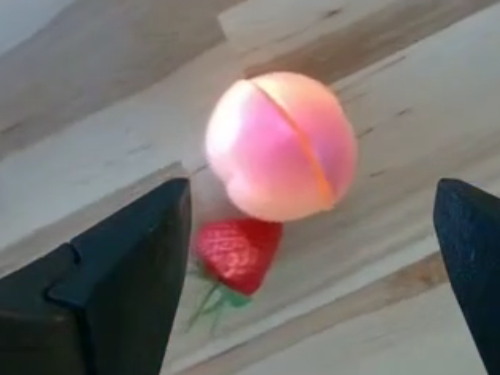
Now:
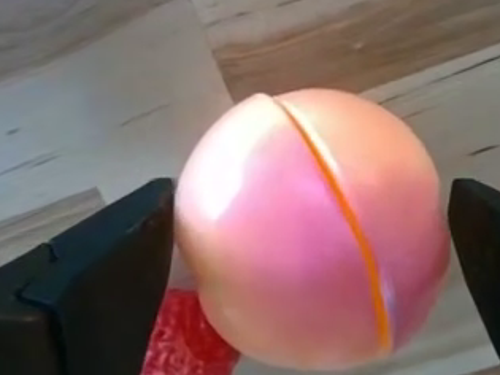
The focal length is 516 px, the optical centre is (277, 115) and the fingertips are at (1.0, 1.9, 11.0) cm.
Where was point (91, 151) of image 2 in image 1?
[175, 137]
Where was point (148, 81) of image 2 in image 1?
[206, 92]
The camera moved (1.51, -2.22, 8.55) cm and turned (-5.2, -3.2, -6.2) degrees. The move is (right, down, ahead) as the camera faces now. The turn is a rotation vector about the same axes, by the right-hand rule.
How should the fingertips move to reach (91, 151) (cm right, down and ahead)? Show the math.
Match in image 1: (175, 137)
Lens distortion: small
With the camera's turn undone = (175, 137) rotated by (5.2, 3.2, 6.2) degrees = (205, 81)
Disparity in x = 205 - 91 = 114 px
Pixels from centre = 205 - 277 = -72 px
Depth = (focal length · move right - pixels from centre · move ahead) / disparity = (516 · 1.51 - (-72) · 8.55) / 114 = (779.16 - (-615.6)) / 114 = 1394.76 / 114 = 12.2 cm
Right of the camera = (x - centre x) · depth / focal length = (91 - 277) · 12.2 / 516 = -4.4 cm
Down from the camera = (y - centre y) · depth / focal length = (151 - 115) · 12.2 / 516 = 0.9 cm
From the fingertips = (right, down, depth) - fingertips = (-4.4, 0.9, 12.2) - (1.0, 1.9, 11.0) = (-5.4, -1.0, 1.2) cm
Would closing now pinch that exact spot? no
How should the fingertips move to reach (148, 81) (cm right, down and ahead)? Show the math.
Match in image 1: (206, 92)
Lens distortion: small
With the camera's turn undone = (206, 92) rotated by (5.2, 3.2, 6.2) degrees = (240, 39)
Disparity in x = 240 - 148 = 92 px
Pixels from centre = 240 - 277 = -37 px
Depth = (focal length · move right - pixels from centre · move ahead) / disparity = (516 · 1.51 - (-37) · 8.55) / 92 = (779.16 - (-316.35)) / 92 = 1095.51 / 92 = 11.9 cm
Right of the camera = (x - centre x) · depth / focal length = (148 - 277) · 11.9 / 516 = -3.0 cm
Down from the camera = (y - centre y) · depth / focal length = (81 - 115) · 11.9 / 516 = -0.8 cm
From the fingertips = (right, down, depth) - fingertips = (-3.0, -0.8, 11.9) - (1.0, 1.9, 11.0) = (-4.0, -2.7, 0.9) cm
Would closing now pinch that exact spot? no
